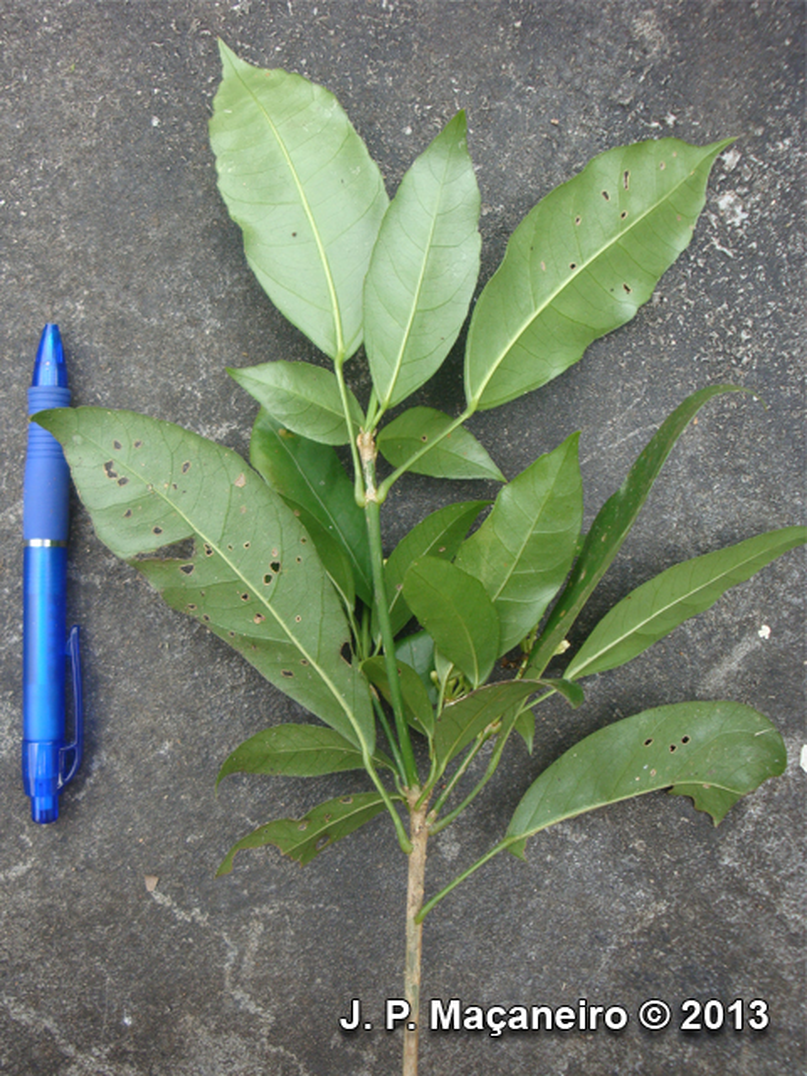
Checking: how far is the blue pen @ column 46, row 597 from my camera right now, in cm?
25.5
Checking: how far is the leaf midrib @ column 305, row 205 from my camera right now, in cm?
22.7
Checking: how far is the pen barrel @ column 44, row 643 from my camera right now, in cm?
25.5
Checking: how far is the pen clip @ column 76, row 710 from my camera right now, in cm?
26.0
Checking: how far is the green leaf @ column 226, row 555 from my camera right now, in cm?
22.5
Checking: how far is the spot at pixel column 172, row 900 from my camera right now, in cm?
26.4
